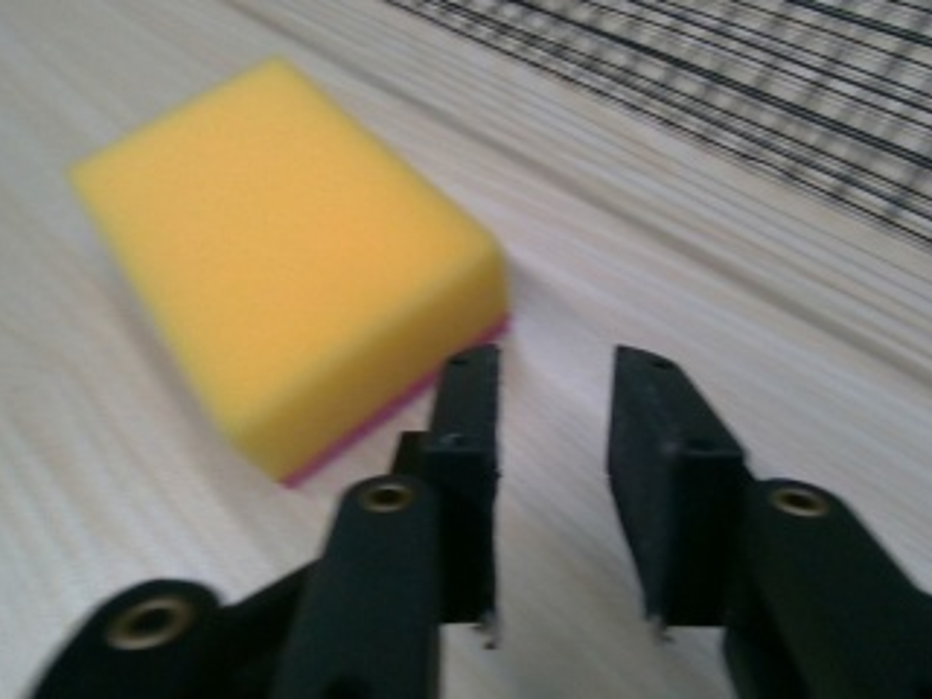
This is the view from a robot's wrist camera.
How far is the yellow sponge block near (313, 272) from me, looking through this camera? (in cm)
Depth: 13.8 cm.
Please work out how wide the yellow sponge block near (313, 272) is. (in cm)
Around 6.7 cm across.
